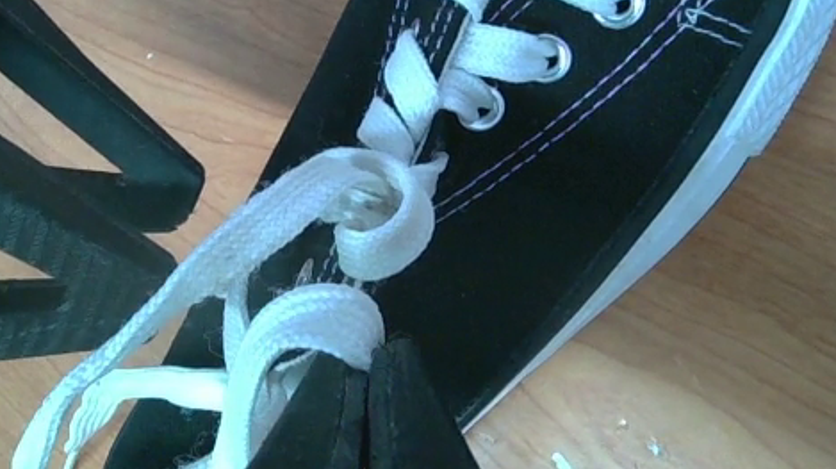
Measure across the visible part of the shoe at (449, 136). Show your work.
Actual size ~ 8.2 cm
Edge pixels: (326, 51), (643, 272)
Size in pixels = sqrt((643 - 326)**2 + (272 - 51)**2) = 386 px
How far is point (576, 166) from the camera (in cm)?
13.4
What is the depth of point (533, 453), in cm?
15.6
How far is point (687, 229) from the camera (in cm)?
13.7
